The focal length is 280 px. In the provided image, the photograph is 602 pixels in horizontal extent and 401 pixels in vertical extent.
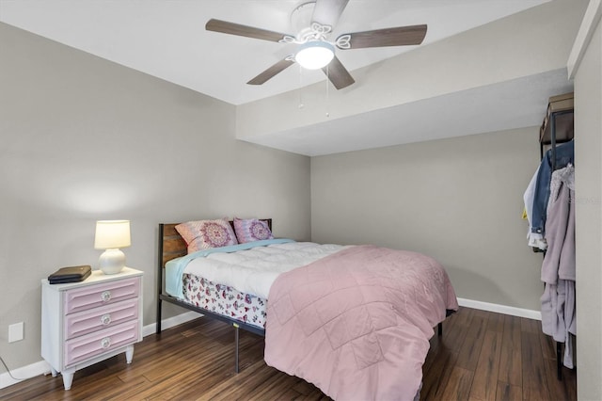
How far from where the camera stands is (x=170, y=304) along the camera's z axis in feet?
9.94

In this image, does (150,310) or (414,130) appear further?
(414,130)

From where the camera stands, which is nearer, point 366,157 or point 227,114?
point 227,114

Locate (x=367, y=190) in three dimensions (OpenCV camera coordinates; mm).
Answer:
(1070, -159, 4496)

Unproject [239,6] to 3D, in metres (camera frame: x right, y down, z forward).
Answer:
(-0.42, -1.34, 1.92)

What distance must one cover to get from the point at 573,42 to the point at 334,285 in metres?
2.24

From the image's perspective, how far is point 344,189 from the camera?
15.7 feet

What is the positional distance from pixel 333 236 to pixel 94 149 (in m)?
3.60

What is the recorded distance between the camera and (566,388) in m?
1.95

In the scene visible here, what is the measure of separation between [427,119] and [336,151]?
6.20 ft

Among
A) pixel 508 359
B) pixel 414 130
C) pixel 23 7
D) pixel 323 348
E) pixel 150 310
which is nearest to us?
pixel 323 348

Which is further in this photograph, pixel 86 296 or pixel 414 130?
pixel 414 130

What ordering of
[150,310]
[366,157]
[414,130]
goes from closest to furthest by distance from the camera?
[150,310]
[414,130]
[366,157]

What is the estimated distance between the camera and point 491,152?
3453 millimetres

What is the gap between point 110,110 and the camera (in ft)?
8.61

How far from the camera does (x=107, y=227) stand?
2.25 m

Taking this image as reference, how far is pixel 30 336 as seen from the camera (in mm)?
2141

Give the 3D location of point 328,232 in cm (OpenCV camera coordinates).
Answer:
(50, 56, 498)

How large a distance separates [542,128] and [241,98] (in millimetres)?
3318

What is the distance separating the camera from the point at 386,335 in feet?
4.83

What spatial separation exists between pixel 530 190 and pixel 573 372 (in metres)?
1.42

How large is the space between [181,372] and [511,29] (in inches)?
140

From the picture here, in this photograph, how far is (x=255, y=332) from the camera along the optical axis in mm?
2047
